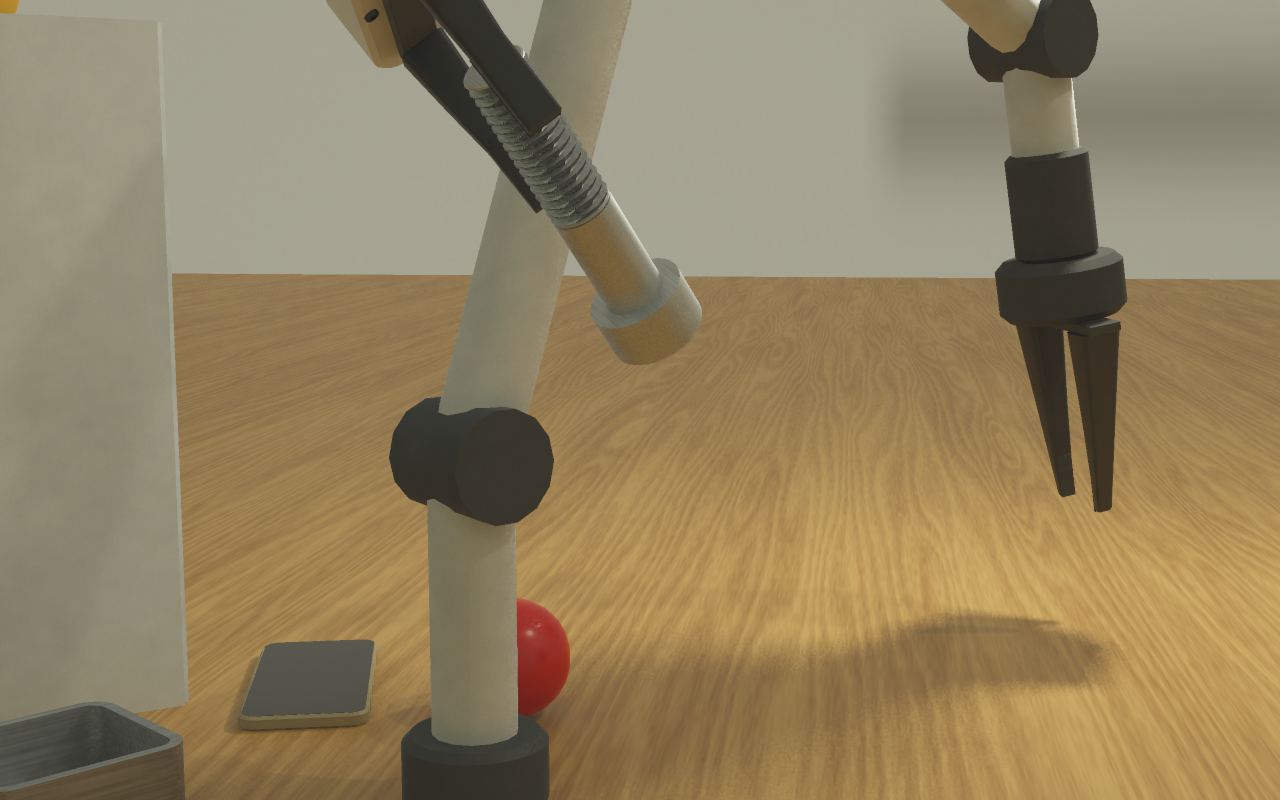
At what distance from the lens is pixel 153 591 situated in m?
0.884

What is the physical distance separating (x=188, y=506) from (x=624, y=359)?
1044 millimetres

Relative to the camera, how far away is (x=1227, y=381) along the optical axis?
236.3cm

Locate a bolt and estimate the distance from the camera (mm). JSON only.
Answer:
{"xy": [597, 236], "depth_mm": 473}

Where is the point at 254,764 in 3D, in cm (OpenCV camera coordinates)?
(-19.3, 18.3, 80.7)

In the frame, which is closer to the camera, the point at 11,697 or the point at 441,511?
the point at 441,511

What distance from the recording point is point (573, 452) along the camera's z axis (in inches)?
68.80

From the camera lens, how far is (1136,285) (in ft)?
15.102

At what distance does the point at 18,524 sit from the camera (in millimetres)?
844

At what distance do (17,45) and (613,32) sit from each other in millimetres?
315

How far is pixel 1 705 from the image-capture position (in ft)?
2.790

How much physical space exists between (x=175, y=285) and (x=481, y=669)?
4199 millimetres

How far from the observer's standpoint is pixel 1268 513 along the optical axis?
1.416m

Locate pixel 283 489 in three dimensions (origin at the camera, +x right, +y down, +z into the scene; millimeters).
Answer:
(-341, 86, 1538)

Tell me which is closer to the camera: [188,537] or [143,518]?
[143,518]

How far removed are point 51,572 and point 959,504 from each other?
0.853 metres

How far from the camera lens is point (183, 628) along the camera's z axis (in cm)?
90.0

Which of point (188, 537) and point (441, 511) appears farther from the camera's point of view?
point (188, 537)
